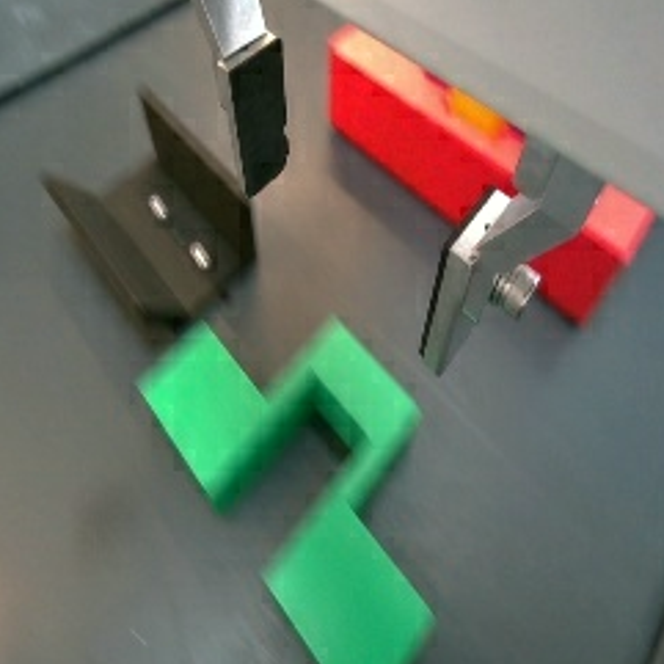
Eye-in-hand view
Question: I want to know how far the surface at x=224, y=464 is from the camera.
1. 3.5 inches
2. 12.7 inches
3. 8.3 inches
4. 5.4 inches
Answer: 3

Question: What's the range from the camera to the surface at x=279, y=227?
1. 12.6 inches
2. 46.4 inches
3. 89.2 inches
4. 24.2 inches
Answer: 1

Question: Report the depth value at the surface at x=48, y=59.
1. 22.5 inches
2. 15.1 inches
Answer: 2

